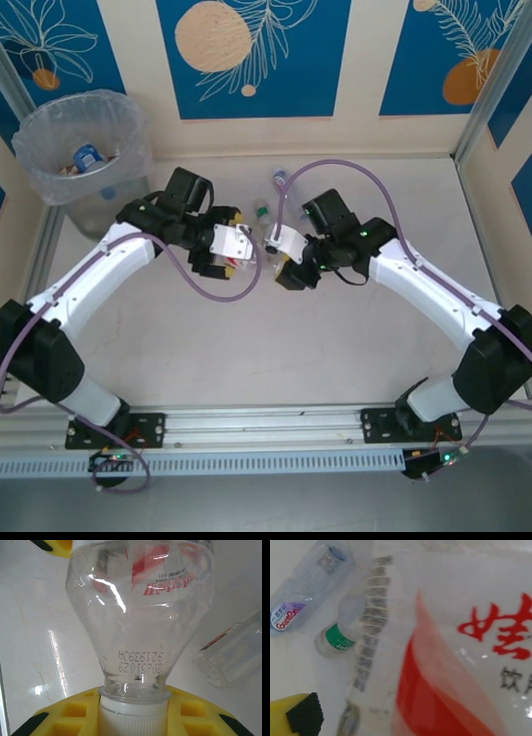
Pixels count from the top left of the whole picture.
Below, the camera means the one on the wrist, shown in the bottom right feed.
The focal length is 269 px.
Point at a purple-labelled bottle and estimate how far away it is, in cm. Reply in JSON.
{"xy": [299, 598], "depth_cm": 36.0}
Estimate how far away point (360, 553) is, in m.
0.37
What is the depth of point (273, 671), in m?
0.45
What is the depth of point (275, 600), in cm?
37.3
